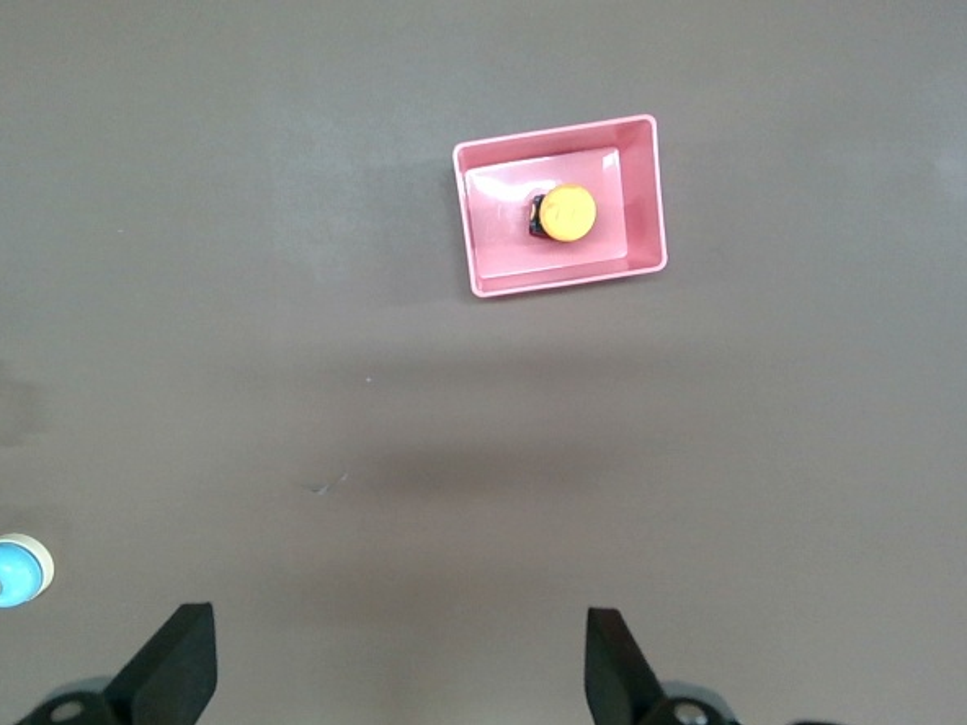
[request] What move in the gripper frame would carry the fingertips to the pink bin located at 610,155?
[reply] Right 14.4 cm, then up 21.1 cm, then forward 36.9 cm
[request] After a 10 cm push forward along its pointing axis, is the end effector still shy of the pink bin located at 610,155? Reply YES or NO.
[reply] YES
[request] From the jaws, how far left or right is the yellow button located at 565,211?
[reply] Right 9.6 cm
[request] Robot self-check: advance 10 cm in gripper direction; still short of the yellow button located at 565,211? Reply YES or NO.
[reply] YES
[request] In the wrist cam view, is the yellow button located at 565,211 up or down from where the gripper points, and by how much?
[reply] Up 15.4 cm
